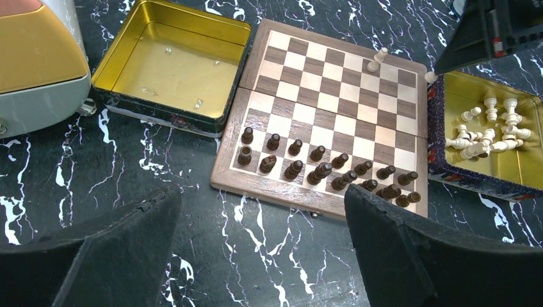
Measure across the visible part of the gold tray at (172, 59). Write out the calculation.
Physical size: about 17.0 cm
Edge pixels: (114, 40), (235, 72)
Size in pixels = sqrt((235 - 114)^2 + (72 - 40)^2) = 125 px
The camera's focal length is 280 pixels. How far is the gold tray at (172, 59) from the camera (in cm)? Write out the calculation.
Distance from the camera = focal length * physical size / size in pixels = 280 * 17.0 / 125 = 38.1 cm
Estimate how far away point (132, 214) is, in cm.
9.6
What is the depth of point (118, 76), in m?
0.393
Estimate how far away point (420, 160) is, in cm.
39.2
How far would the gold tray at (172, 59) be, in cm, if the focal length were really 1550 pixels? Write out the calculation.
Distance from the camera = focal length * physical size / size in pixels = 1550 * 17.0 / 125 = 210.8 cm
